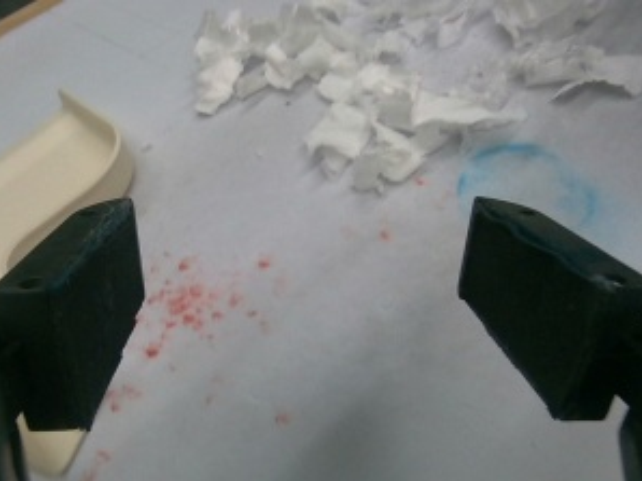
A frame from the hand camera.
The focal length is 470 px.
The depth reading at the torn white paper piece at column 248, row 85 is 246 millimeters.
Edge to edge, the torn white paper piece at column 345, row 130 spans 24 millimeters.
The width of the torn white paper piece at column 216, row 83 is 18 millimeters.
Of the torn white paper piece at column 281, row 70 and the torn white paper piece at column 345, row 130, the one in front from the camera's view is the torn white paper piece at column 345, row 130.
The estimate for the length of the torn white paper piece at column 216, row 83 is 30 millimeters.
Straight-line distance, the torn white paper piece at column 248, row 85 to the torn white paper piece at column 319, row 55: 40 millimeters.
